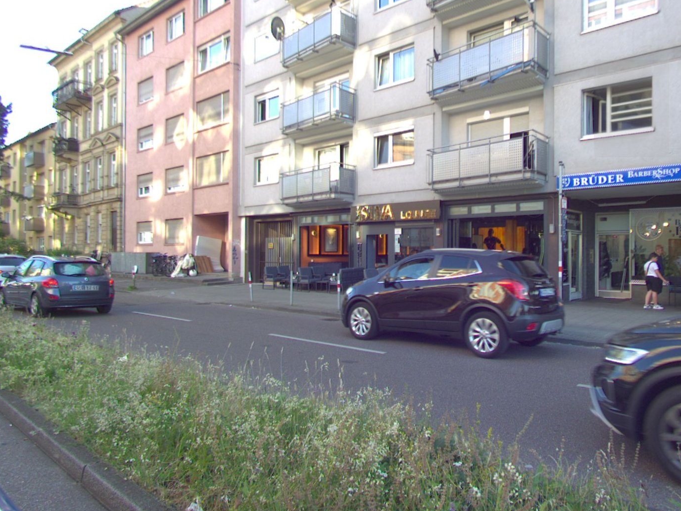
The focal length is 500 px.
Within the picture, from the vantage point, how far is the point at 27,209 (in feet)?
160

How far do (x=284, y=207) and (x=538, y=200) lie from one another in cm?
1128

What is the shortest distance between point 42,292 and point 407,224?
10771 millimetres

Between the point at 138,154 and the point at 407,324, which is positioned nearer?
the point at 407,324

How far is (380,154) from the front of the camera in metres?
18.2

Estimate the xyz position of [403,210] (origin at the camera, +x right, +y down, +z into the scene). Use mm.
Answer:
(2209, -1500, 17011)

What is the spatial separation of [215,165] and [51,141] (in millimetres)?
21522

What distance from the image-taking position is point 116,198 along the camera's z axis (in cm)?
3392

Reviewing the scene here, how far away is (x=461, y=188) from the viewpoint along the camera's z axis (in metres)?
14.9

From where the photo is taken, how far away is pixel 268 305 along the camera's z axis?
50.3 feet

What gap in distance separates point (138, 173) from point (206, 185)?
8528 millimetres

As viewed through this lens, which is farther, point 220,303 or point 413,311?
point 220,303

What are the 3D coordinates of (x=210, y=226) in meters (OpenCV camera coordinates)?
(-6.97, -1.56, 27.49)

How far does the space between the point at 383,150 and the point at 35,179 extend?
134 feet

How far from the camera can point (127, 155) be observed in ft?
110

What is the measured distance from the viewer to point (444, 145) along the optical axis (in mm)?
16075

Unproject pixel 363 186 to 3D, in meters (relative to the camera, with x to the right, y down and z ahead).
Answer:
(0.87, -2.48, 18.41)

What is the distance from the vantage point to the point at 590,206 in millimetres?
15002

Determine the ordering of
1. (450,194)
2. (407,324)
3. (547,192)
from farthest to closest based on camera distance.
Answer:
(450,194)
(547,192)
(407,324)

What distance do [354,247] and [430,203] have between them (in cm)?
402

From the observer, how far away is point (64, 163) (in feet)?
133

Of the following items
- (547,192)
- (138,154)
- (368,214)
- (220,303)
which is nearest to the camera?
(547,192)

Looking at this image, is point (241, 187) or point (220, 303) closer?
point (220, 303)
